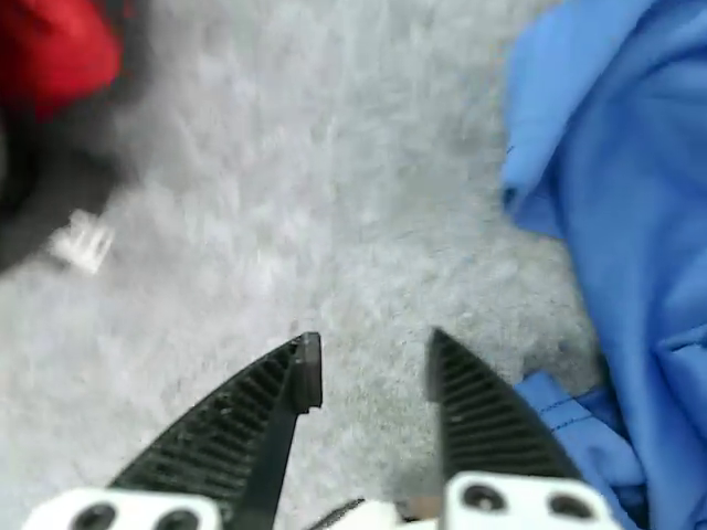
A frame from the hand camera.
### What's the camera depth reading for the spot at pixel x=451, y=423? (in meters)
0.093 m

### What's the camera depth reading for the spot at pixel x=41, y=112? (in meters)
0.154 m

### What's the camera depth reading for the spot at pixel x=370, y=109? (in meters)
0.160 m

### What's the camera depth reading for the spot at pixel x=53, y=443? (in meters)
0.219 m

